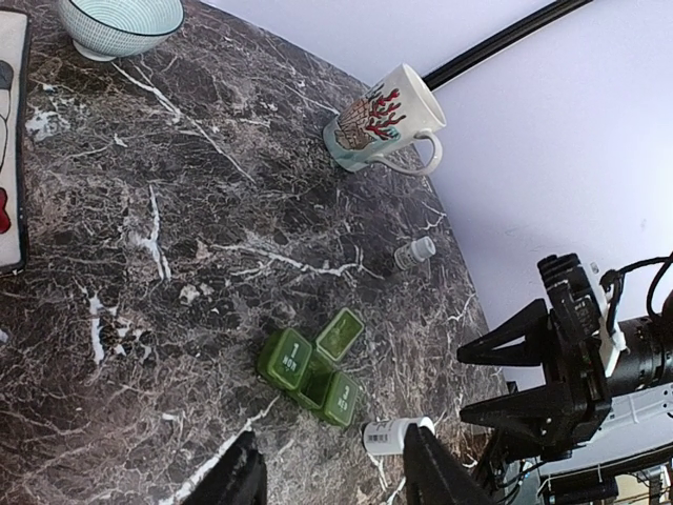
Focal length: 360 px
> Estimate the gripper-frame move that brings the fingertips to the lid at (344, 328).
The hand-frame displacement from the fingertips to the lid at (344, 328) is 1.0 cm to the right, 8.1 cm down and 17.1 cm forward.
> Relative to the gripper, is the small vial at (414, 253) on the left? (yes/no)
no
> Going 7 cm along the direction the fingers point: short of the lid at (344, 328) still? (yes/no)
yes
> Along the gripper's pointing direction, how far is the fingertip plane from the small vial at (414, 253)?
Measured along the approach axis, the fingertips are short of the small vial at (414, 253) by 35.0 cm.
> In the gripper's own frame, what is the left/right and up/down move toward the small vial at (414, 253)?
The alignment correction needed for the small vial at (414, 253) in the tool frame is 10.6 cm to the right and 9.4 cm down.
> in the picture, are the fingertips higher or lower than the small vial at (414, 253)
In the picture, the fingertips appear lower than the small vial at (414, 253).
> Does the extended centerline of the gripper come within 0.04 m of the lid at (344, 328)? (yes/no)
no
